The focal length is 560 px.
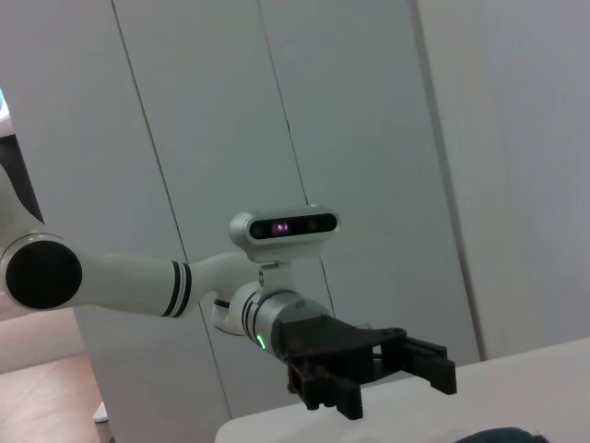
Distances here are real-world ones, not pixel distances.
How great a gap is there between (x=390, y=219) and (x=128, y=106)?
2.432 feet

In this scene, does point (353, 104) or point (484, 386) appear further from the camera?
point (353, 104)

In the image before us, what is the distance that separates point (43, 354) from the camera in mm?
3405

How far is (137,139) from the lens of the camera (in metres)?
1.464

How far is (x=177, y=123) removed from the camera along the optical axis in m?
1.453

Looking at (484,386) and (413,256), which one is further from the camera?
(413,256)

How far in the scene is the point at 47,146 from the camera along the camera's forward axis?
1473mm

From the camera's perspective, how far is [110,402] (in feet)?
5.494

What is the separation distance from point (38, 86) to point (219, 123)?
0.472m

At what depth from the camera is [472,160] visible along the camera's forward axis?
121.5 centimetres

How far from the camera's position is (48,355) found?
3.383m

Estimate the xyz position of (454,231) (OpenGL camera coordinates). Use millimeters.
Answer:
(403, -21, -1477)

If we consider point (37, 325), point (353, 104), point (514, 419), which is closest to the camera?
point (514, 419)

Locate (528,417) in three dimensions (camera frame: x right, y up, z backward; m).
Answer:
(0.252, -0.216, -0.626)

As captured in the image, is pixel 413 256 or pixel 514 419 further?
pixel 413 256

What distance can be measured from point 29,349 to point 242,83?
2.818 m

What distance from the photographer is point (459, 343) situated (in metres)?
1.556

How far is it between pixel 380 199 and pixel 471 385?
2.613 ft

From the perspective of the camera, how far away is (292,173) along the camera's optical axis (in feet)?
4.797

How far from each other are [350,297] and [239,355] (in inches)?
14.75

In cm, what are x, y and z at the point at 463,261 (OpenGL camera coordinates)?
(42.7, -10.1, -147.8)

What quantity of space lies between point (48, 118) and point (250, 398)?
951 mm

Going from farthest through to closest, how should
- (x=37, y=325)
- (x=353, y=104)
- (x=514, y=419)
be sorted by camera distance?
1. (x=37, y=325)
2. (x=353, y=104)
3. (x=514, y=419)
